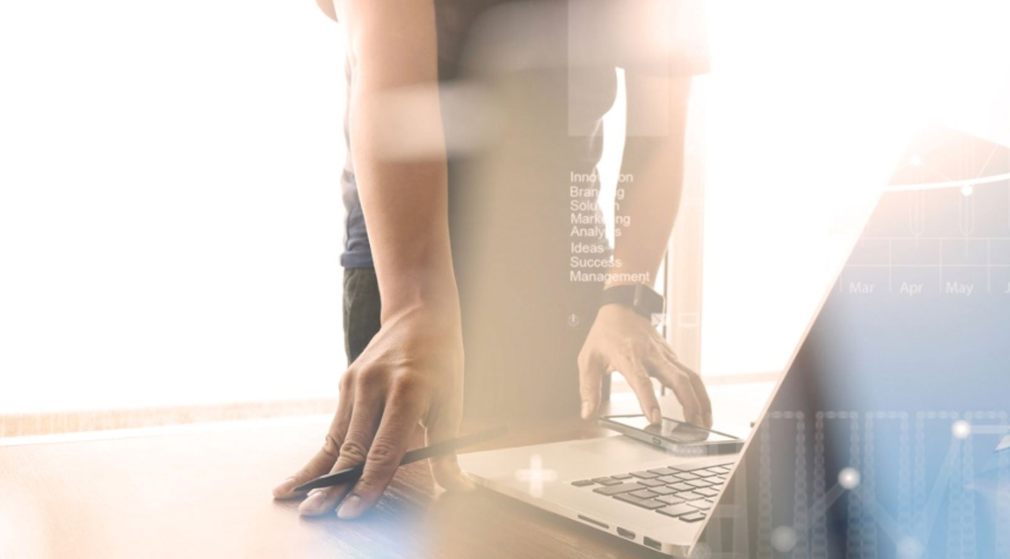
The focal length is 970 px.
Please estimate the real-world length of the stylus pen, taking its longest visible dimension. Roughly 5.9 in at its longest.
Estimate how far the smartphone at pixel 674,435 lies from the dark trousers at pixel 360,310 in the physical scene. The distance is about 16.8 in.
which one is more distant the dark trousers or the smartphone The dark trousers is the farther one.
